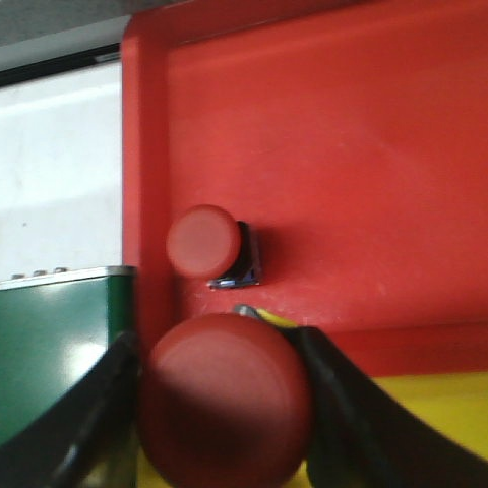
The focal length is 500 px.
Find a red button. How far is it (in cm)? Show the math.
Position in the image: (203, 239)
Edge pixels: (167, 242), (240, 242)
Size in the image = 240 - 167 = 73 px
Physical size ~ 3.7 cm
Depth = focal length * physical size / size in the image = 500 * 3.7 / 73 = 25.3 cm
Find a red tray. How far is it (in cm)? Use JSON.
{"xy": [368, 131], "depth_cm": 30.9}
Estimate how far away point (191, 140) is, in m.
0.34
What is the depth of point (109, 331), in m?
0.26
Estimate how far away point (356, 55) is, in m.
0.32
